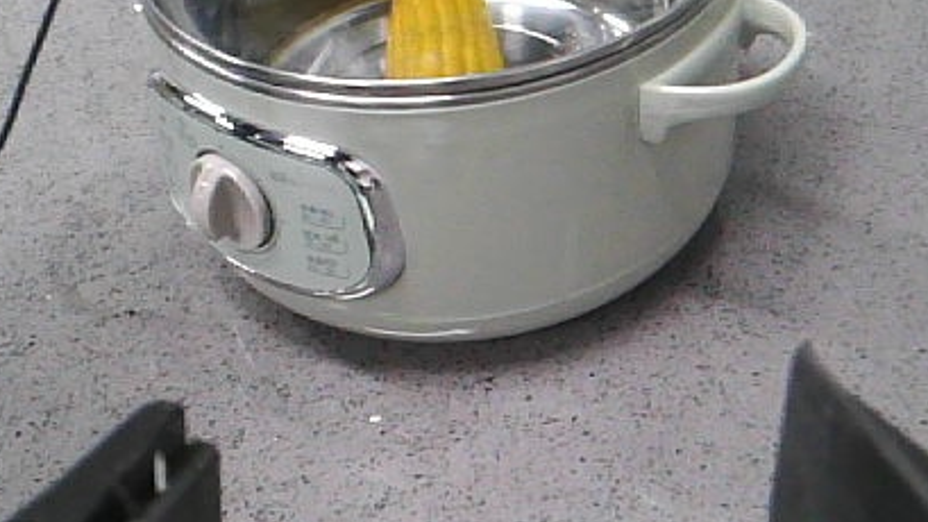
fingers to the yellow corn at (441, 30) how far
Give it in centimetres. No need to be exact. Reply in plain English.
The yellow corn at (441, 30) lies roughly 36 centimetres from the fingertips.
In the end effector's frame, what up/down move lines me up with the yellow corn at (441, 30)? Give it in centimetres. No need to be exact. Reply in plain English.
The TCP, moving up or down in the gripper frame to center on the yellow corn at (441, 30), needs to go 4 centimetres down.
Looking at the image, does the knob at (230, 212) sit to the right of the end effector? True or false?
False
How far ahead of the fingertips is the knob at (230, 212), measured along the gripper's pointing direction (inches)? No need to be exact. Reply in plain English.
For the fingertips to be even with the knob at (230, 212), the arm must advance 11 inches.
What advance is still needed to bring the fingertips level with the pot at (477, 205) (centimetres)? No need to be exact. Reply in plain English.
Measured along the approach axis, the fingertips are short of the pot at (477, 205) by 26 centimetres.
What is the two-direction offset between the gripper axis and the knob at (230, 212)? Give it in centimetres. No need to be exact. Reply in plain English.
Aligning the claw with the knob at (230, 212) in the gripper frame takes 9 centimetres left and 9 centimetres down.
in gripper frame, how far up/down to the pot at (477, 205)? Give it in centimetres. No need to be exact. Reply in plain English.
The up/down move of the end effector in its own frame that lines it up with the pot at (477, 205) is 8 centimetres down.
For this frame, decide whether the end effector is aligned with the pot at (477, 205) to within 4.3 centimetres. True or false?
False
